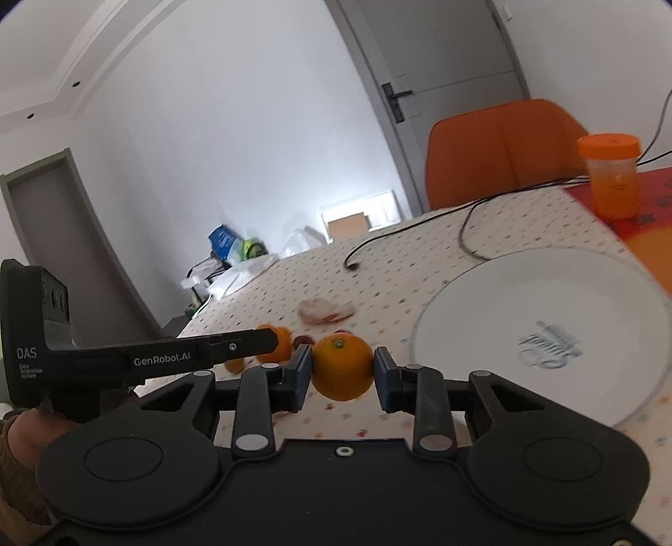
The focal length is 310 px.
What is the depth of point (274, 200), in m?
1.852
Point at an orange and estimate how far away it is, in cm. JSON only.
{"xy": [342, 370], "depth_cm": 11.9}
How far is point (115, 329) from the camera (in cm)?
206.1
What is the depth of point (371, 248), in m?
0.515
